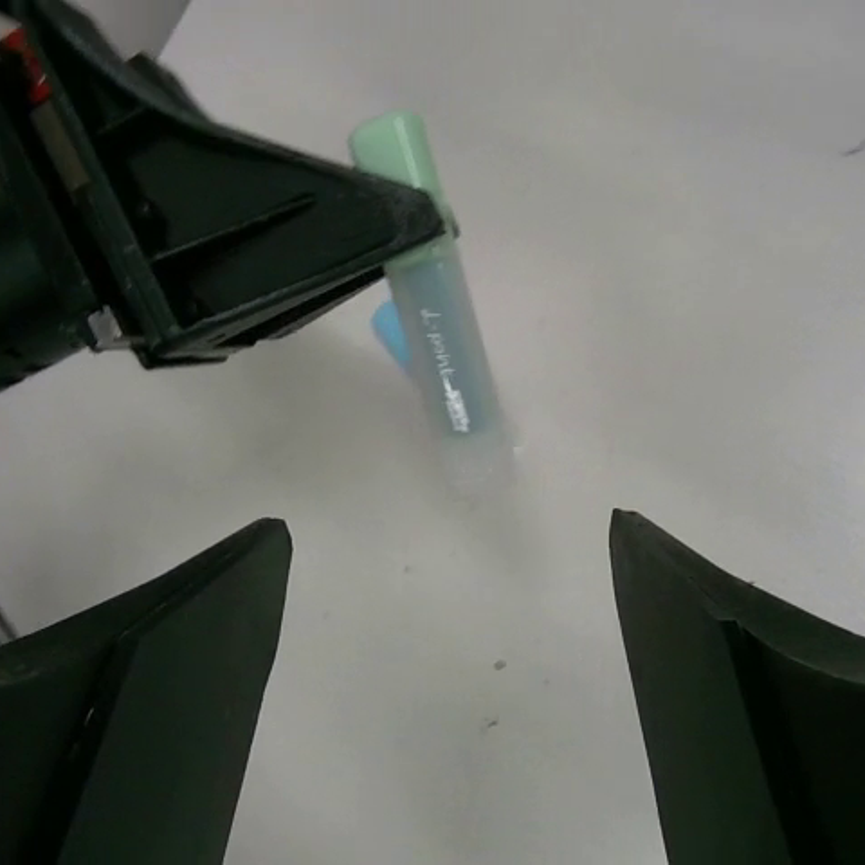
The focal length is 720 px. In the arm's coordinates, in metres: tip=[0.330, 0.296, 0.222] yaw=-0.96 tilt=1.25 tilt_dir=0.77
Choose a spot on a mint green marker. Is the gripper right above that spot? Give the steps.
Mint green marker: pixel (388, 145)
Where the gripper would land: (657, 610)
Gap right in the picture ≈ -0.029 m
Gap up in the picture ≈ 0.123 m
Picture right, in the arm's axes = (cos(yaw), sin(yaw)) = (cos(-0.96), sin(-0.96)) = (0.574, -0.819)
Picture up, in the arm's axes = (-sin(yaw), cos(yaw)) = (0.819, 0.574)
Move = gap right · picture right + gap up · picture up = -0.029 · (0.574, -0.819) + 0.123 · (0.819, 0.574) = (0.084, 0.094) m
Target = tip + move = (0.330, 0.296) + (0.084, 0.094) = (0.414, 0.390) m
Distance to move = √(0.084² + 0.094²) = 0.126 m
Lined up (within 0.02 m)? 0.126 ≥ 0.02, so no
